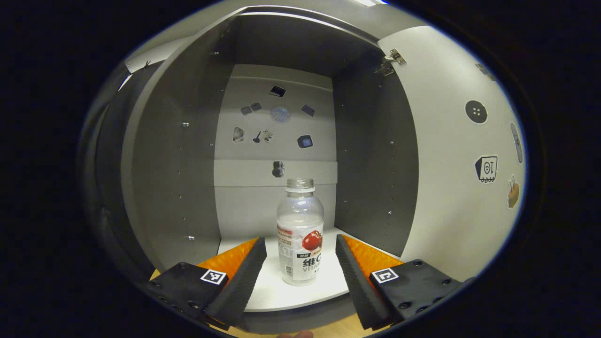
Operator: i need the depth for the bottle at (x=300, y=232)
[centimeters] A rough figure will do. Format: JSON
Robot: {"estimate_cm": 17}
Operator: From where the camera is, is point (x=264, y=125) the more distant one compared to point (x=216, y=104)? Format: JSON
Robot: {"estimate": true}
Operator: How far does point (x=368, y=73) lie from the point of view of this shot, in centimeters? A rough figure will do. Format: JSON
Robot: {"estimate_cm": 29}
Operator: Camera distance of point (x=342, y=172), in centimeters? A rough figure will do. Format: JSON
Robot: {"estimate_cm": 42}
